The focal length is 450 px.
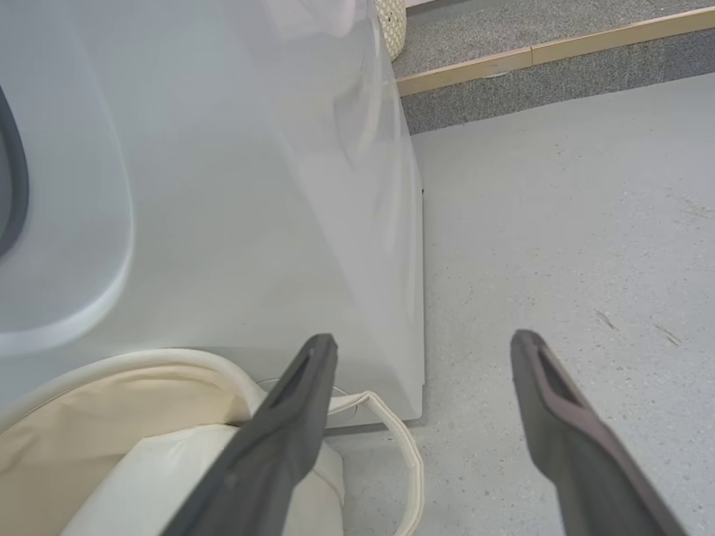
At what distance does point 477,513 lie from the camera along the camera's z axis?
1.325ft

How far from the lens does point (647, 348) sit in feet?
1.503

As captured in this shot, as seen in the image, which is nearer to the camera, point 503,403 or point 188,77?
point 188,77

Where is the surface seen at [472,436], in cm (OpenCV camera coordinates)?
(12.1, 18.0, 45.7)

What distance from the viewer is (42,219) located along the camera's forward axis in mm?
324

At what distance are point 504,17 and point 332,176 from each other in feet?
2.708

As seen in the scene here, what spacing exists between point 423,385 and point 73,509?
0.365m

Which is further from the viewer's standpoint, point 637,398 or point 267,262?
point 637,398

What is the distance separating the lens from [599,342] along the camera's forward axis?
484 millimetres

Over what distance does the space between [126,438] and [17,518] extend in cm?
10.2

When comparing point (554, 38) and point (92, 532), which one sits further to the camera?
point (554, 38)

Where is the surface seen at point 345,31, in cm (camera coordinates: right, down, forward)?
(-1.0, -20.8, 40.1)

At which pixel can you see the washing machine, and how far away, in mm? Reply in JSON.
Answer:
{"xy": [228, 186], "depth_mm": 263}

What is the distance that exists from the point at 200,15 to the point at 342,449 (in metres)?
0.429

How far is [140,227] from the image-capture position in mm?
293

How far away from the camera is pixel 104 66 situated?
8.66 inches

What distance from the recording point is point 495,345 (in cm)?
52.8

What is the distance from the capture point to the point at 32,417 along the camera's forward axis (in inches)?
15.94
